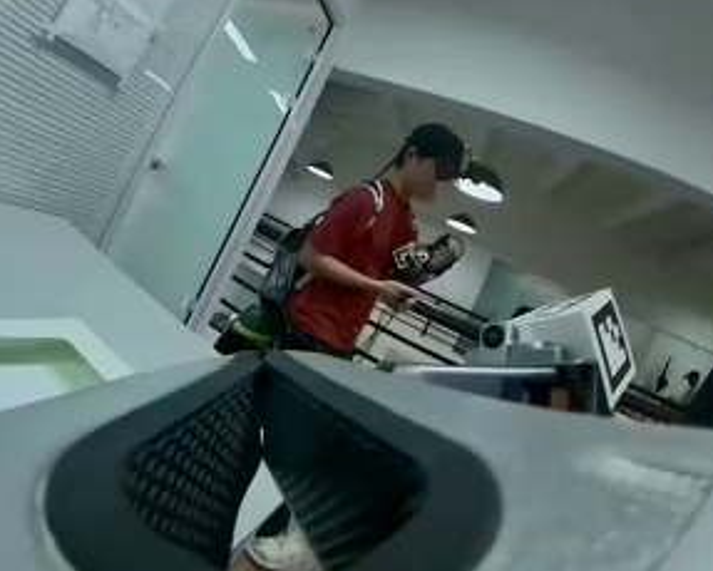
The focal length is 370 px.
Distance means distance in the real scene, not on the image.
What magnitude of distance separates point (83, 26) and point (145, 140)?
1.686 feet

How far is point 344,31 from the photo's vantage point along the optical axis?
2128 mm

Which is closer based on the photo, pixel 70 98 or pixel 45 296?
pixel 45 296

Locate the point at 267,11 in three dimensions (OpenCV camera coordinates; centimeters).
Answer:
(-40.6, -137.0, 150.4)

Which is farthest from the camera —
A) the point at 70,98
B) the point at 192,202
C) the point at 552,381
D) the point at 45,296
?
the point at 192,202

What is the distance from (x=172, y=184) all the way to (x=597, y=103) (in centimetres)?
247.4

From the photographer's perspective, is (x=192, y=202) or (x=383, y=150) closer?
(x=192, y=202)

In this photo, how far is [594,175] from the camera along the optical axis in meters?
4.63

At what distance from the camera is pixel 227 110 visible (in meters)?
1.63

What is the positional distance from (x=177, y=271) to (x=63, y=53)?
1.40 meters

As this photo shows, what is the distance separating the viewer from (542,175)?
5.10 metres

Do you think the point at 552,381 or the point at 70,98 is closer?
the point at 552,381

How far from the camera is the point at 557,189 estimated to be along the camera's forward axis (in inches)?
209.71

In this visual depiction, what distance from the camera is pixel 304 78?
2.10 m

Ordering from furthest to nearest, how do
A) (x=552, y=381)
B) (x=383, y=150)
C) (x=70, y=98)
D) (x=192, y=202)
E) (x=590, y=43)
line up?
(x=383, y=150) → (x=590, y=43) → (x=192, y=202) → (x=70, y=98) → (x=552, y=381)

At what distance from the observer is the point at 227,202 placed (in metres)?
2.03

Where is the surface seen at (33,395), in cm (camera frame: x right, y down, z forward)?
(-37.4, 16.4, 36.4)

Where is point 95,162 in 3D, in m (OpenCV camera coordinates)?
(-0.879, -0.378, 1.020)

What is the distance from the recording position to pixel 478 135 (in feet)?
15.62

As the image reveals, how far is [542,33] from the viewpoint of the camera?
2.03 m

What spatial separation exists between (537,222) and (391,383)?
6.53 meters

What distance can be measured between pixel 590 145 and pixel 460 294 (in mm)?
4542

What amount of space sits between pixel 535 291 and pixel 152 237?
615.6 cm
